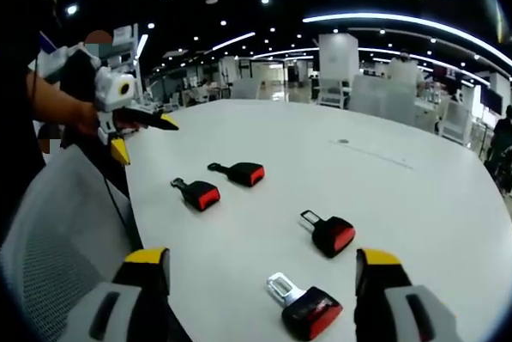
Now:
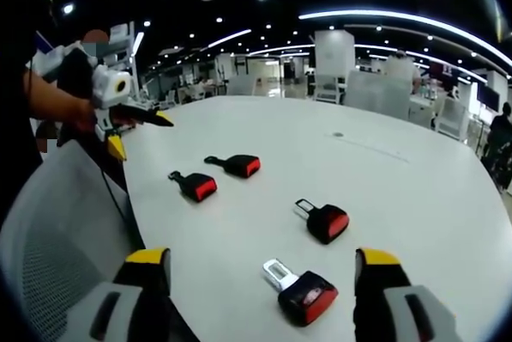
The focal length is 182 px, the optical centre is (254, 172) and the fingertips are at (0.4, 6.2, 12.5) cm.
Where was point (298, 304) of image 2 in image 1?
[303, 320]
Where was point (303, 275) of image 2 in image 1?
[308, 290]
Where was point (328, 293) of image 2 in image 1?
[332, 309]
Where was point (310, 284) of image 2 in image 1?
[314, 300]
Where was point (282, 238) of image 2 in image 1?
[286, 251]
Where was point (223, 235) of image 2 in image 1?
[226, 246]
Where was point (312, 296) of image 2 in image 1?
[317, 311]
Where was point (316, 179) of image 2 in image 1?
[321, 187]
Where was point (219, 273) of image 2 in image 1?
[222, 286]
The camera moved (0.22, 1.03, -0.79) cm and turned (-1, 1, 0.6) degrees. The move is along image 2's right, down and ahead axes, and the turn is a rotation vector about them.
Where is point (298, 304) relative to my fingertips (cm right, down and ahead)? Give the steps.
Match in image 1: (303, 320)
Lens distortion: too large to triangulate
Depth by eye ≈ 12.9 cm
Right of the camera ≈ 4.0 cm
Down from the camera ≈ 11.8 cm
Offset = (right, down, depth) − fingertips = (4.0, 11.8, 12.9) − (0.4, 6.2, 12.5) = (3.6, 5.6, 0.4) cm
If I closed now, would that point be between the fingertips? no
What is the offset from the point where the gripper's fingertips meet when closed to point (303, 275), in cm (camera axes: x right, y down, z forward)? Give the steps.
Match in image 1: (308, 290)
Lens distortion: too large to triangulate
Depth by eye ≈ 16.0 cm
Right of the camera ≈ 5.0 cm
Down from the camera ≈ 10.5 cm
Offset = (right, down, depth) − fingertips = (5.0, 10.5, 16.0) − (0.4, 6.2, 12.5) = (4.6, 4.3, 3.5) cm
If I closed now, would that point be between the fingertips? no
